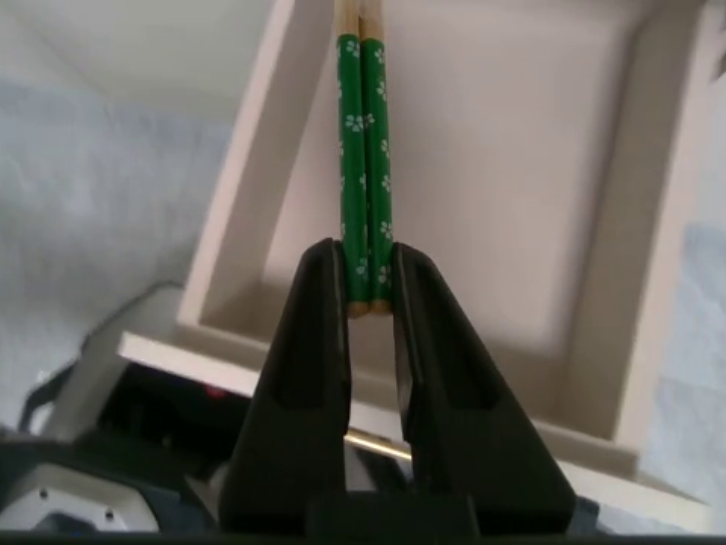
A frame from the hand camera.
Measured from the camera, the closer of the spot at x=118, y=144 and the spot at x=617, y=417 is the spot at x=617, y=417.
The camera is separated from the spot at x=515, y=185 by 53.6 cm.
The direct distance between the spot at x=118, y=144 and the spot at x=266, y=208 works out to 65.8 cm.
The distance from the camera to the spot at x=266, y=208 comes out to 49.3 cm.
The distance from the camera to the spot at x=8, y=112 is 100.8 cm.
